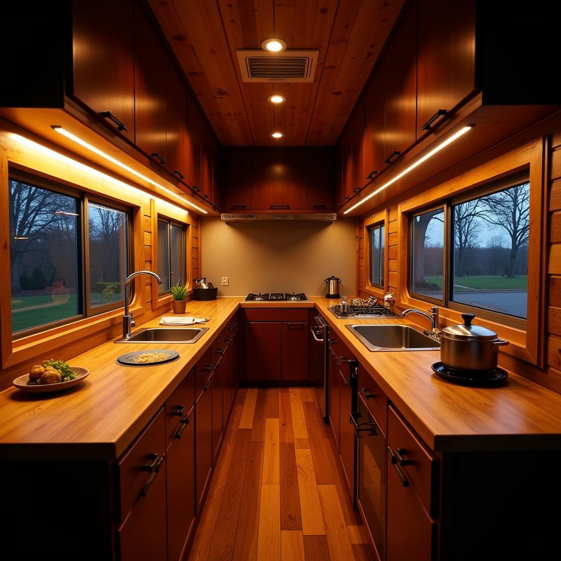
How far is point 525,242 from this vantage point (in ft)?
5.45

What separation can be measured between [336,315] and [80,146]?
6.64ft

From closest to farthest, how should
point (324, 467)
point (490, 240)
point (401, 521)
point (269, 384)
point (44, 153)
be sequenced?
point (401, 521) < point (44, 153) < point (490, 240) < point (324, 467) < point (269, 384)

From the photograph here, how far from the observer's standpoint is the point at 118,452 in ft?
3.14

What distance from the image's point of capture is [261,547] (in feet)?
6.00

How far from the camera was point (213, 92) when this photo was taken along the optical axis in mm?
2826

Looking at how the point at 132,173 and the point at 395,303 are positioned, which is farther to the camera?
the point at 395,303

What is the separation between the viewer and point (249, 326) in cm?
400

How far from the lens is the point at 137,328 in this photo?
249cm

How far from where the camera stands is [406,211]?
9.52 feet

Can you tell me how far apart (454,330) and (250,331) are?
283 centimetres

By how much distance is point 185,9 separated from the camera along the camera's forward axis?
1.89m

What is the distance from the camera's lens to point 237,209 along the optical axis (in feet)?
14.0

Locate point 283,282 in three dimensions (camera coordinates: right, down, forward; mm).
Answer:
(37, 30, 4605)

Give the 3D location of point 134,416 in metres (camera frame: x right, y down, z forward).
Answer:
(-0.42, 0.40, 1.09)

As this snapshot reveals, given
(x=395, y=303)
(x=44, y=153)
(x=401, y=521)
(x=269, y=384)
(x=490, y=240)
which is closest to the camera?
(x=401, y=521)

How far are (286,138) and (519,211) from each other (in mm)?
2758

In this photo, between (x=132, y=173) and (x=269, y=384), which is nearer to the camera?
(x=132, y=173)

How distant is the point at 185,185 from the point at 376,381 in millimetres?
1972

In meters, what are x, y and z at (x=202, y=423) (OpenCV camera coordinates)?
(-0.42, 0.78, 2.05)

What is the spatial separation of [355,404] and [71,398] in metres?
1.34

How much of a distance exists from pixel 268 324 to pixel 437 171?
2.36 metres

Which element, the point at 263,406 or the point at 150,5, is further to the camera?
the point at 263,406
